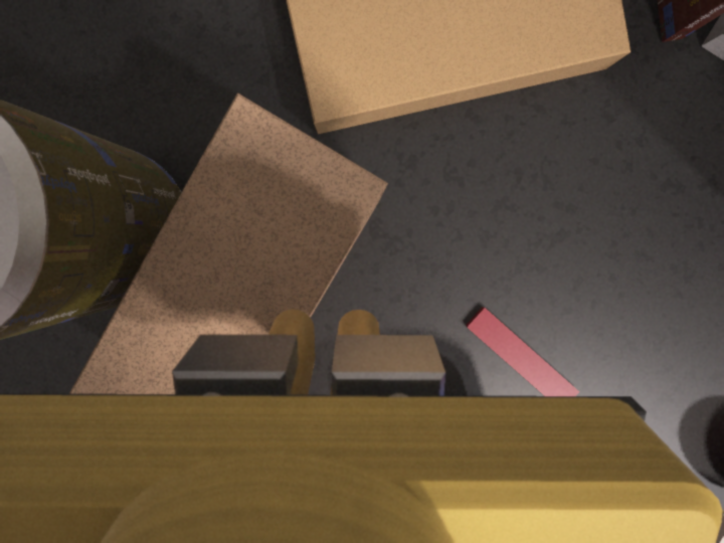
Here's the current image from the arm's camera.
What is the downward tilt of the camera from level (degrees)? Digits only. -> 86
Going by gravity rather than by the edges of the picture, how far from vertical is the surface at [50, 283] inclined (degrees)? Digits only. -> 0
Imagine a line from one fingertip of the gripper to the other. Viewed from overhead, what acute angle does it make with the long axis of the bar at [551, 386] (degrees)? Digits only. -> 41
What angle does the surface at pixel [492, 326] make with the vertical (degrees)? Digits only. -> 90
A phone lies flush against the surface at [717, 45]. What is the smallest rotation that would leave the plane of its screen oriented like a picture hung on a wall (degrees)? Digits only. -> 0
